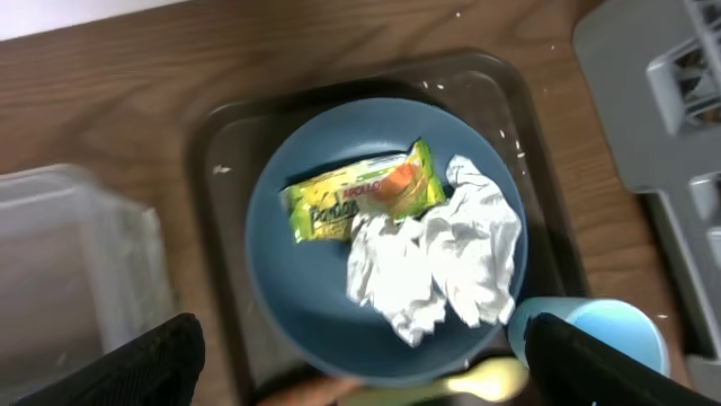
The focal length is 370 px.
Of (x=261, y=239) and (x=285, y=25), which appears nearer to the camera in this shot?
(x=261, y=239)

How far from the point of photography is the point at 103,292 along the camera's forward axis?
0.698ft

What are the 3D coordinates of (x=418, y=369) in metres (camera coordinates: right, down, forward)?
(0.038, 0.115, 0.253)

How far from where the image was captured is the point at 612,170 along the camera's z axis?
1.100 feet

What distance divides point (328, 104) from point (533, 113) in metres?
0.187

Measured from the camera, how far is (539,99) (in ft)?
1.106

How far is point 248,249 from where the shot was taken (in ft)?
0.817

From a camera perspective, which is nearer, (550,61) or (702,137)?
(702,137)

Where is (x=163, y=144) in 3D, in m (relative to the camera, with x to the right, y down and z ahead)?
(-0.166, -0.049, 0.302)

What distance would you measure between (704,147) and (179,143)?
0.401 meters

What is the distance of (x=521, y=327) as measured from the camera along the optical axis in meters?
0.284

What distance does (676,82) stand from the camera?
272mm

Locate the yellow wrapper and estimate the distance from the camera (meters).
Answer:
(361, 195), 0.291 meters

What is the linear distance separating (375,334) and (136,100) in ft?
0.902

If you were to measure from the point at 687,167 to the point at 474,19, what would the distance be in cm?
21.3

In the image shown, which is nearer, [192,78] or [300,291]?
[300,291]

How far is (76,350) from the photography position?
275 mm

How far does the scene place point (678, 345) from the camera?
0.322m

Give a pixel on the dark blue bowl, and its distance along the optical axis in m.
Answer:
(305, 283), 0.290 m
